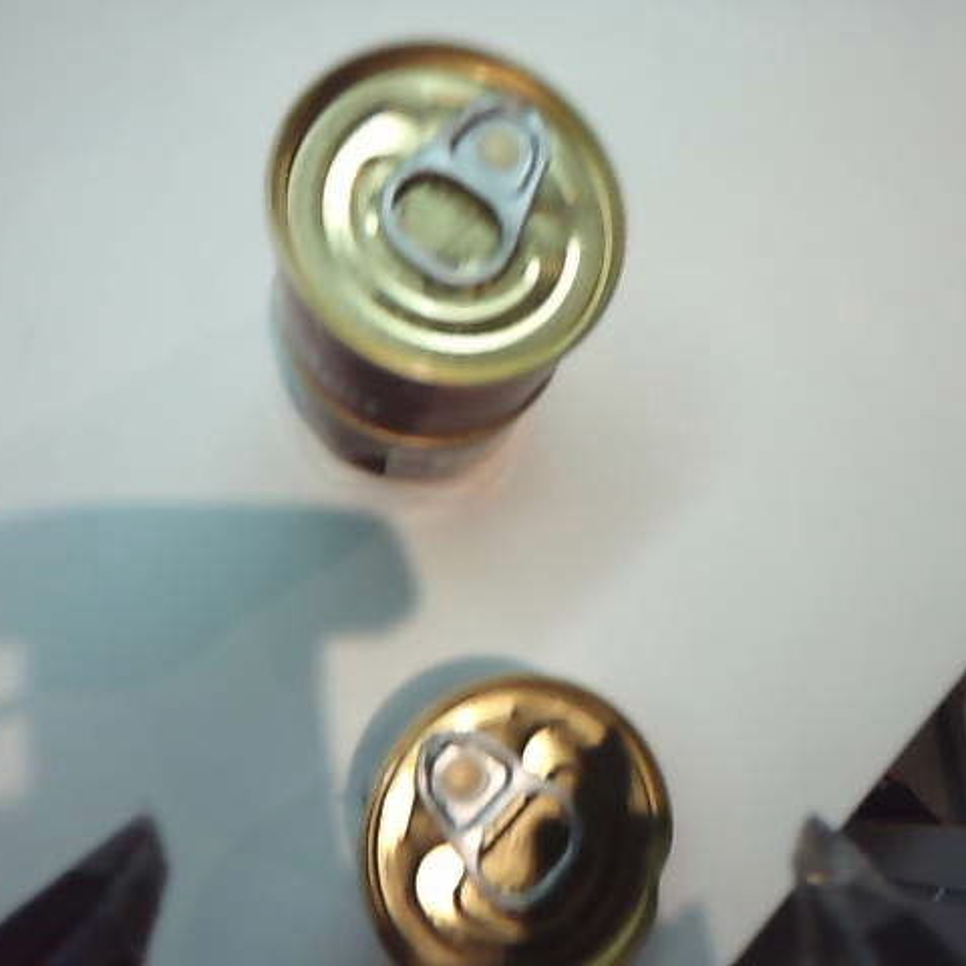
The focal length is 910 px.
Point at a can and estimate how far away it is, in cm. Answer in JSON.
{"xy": [443, 196], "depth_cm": 13.5}
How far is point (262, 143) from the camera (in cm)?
20.3
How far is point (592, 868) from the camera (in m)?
0.15
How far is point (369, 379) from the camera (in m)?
0.14
